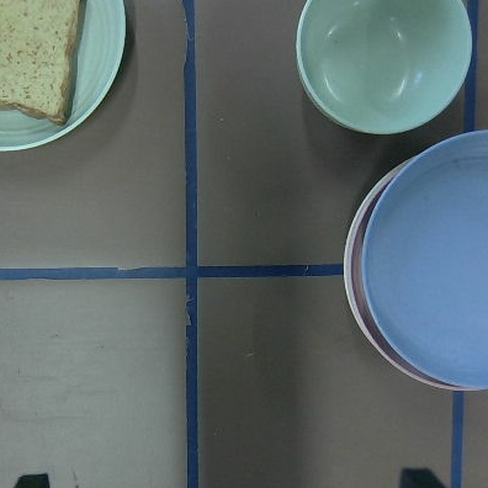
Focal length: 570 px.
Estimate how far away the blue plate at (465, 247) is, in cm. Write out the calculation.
True size ≈ 20.3 cm
Opposite edges: (465, 134), (465, 386)
Size in the image = 386 - 134 = 252 px
Depth = focal length · true size / size in the image = 570 · 20.3 / 252 = 45.9 cm
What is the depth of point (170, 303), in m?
0.504
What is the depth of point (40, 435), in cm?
50.9
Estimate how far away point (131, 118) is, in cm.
49.1
